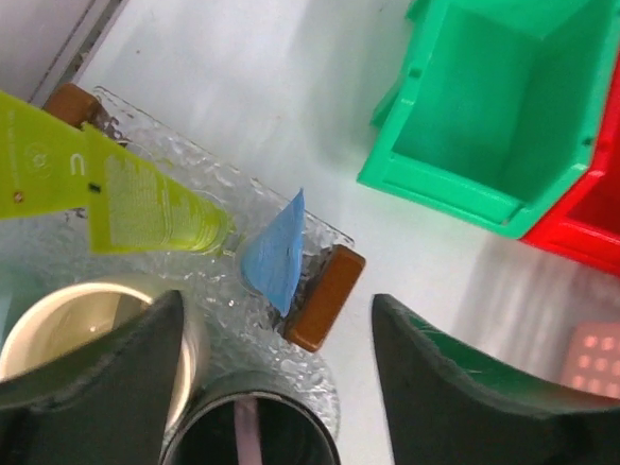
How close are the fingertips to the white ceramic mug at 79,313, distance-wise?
18.6 centimeters.

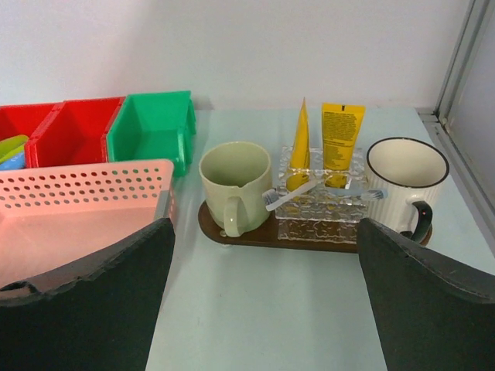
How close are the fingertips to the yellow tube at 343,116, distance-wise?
24.6 centimeters.

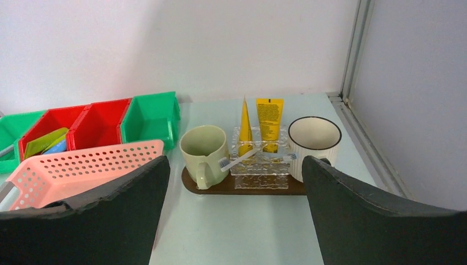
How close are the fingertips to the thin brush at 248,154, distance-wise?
25.9 centimeters.

